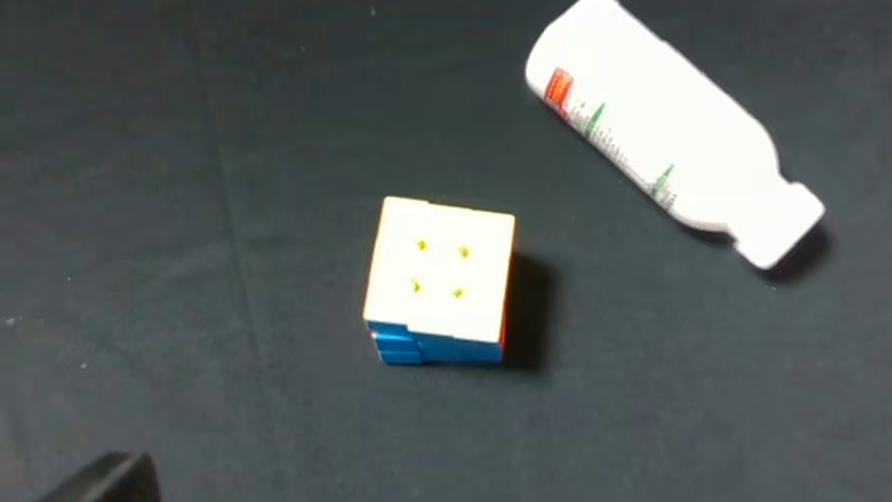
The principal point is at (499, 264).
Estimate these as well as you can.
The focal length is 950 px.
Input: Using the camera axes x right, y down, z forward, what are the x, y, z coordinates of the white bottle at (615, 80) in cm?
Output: (5.2, -8.4, 43.3)
